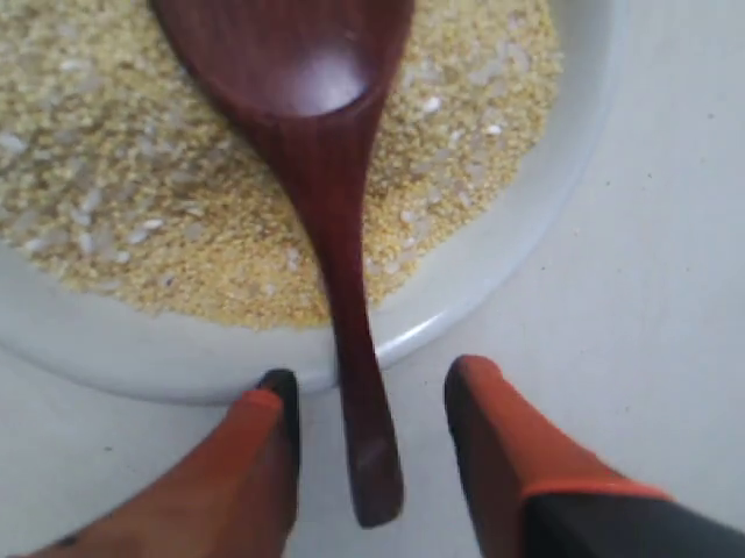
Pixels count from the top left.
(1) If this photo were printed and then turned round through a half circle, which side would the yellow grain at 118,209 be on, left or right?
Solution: right
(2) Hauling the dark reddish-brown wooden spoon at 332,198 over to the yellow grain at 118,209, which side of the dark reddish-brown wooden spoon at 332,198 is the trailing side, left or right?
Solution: right
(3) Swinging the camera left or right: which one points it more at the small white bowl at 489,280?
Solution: right
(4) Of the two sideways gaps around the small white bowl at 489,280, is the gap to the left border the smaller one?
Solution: no
